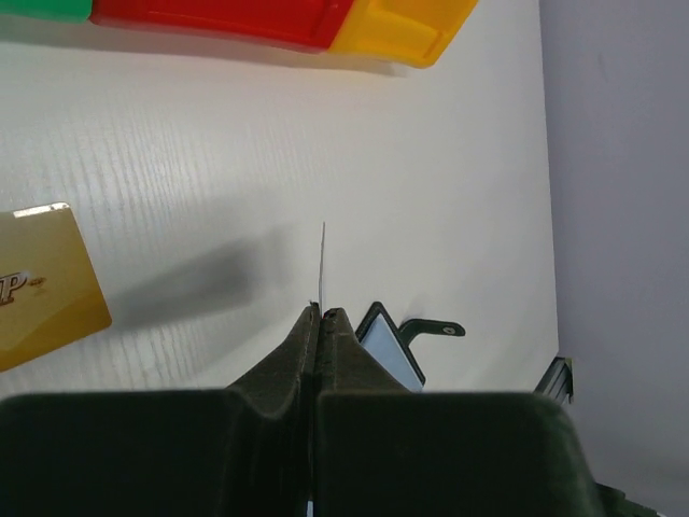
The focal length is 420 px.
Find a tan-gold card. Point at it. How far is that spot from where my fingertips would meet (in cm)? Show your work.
Where the fingertips would meet: pixel (329, 316), depth: about 14.9 cm
Tan-gold card: pixel (54, 306), depth: about 16.0 cm
Ahead = object depth - fingertip depth = 16.0 - 14.9 = 1.1 cm
Right of the fingertips: about -10.6 cm
Down from the fingertips: about -0.2 cm
Total distance = sqrt(ahead^2 + right^2 + down^2) = sqrt(1.1^2 + (-10.6)^2 + (-0.2)^2) = 10.7 cm
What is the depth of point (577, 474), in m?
0.030
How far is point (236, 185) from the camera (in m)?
0.222
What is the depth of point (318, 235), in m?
0.270
